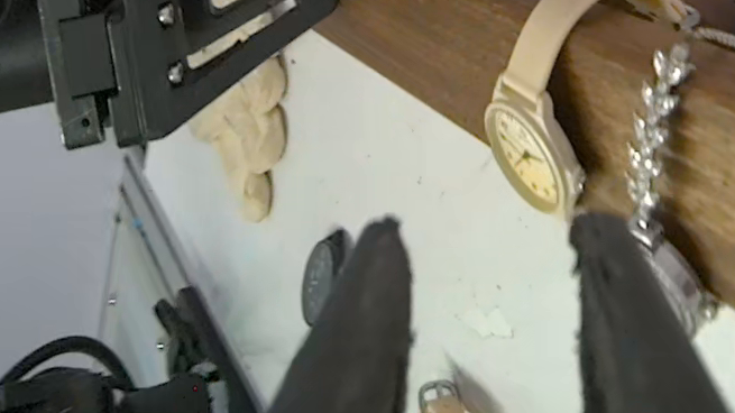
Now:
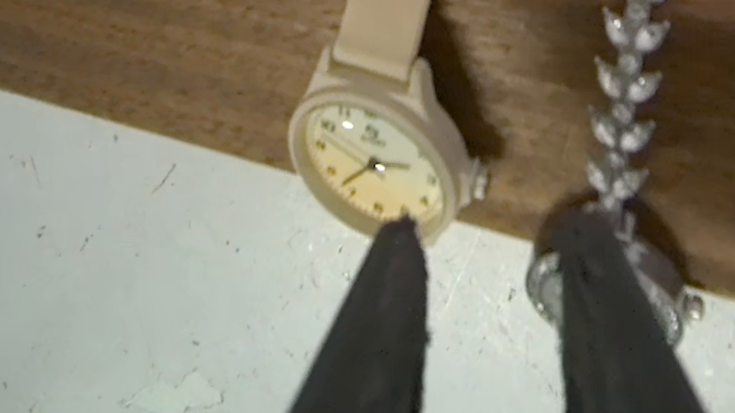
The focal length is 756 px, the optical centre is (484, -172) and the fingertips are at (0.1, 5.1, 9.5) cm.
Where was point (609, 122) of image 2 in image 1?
[639, 158]
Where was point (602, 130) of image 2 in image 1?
[635, 163]
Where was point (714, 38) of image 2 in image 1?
[710, 114]
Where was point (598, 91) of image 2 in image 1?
[636, 136]
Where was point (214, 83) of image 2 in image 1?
[465, 88]
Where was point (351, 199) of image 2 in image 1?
[521, 177]
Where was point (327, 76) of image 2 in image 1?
[499, 93]
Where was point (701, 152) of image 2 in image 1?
[711, 195]
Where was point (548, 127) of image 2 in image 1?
[621, 158]
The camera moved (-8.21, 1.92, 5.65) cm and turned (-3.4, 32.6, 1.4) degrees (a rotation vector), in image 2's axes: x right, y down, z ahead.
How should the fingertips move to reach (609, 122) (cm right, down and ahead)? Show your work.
Same point in image 1: (639, 158)
Lens distortion: small
Corrected for the turn = (639, 158) rotated by (3.4, -32.6, -1.4) degrees = (203, 120)
Parallax in x = 203 - 609 = -406 px
Pixels from centre = 203 - 484 = -281 px
Depth = (focal length * move right - pixels from centre * move ahead) / parallax = (756 * (-8.21) - (-281) * 5.65) / (-406) = (-6206.76 - (-1587.65)) / (-406) = -4619.11 / (-406) = 11.4 cm
Right of the camera: about 1.9 cm
Down from the camera: about 4.1 cm
Offset = (right, down, depth) - fingertips = (1.9, 4.1, 11.4) - (0.1, 5.1, 9.5) = (1.8, -1.0, 1.9) cm
Between the fingers? no
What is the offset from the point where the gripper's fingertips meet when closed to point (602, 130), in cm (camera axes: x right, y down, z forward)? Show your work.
Same point in image 1: (635, 163)
Lens distortion: small
Corrected for the turn = (635, 163) rotated by (3.4, -32.6, -1.4) degrees = (199, 126)
Parallax in x = 199 - 602 = -403 px
Pixels from centre = 199 - 484 = -285 px
Depth = (focal length * move right - pixels from centre * move ahead) / parallax = (756 * (-8.21) - (-285) * 5.65) / (-403) = (-6206.76 - (-1610.25)) / (-403) = -4596.51 / (-403) = 11.4 cm
Right of the camera: about 1.8 cm
Down from the camera: about 4.3 cm
Offset = (right, down, depth) - fingertips = (1.8, 4.3, 11.4) - (0.1, 5.1, 9.5) = (1.7, -0.8, 1.9) cm
Between the fingers? no
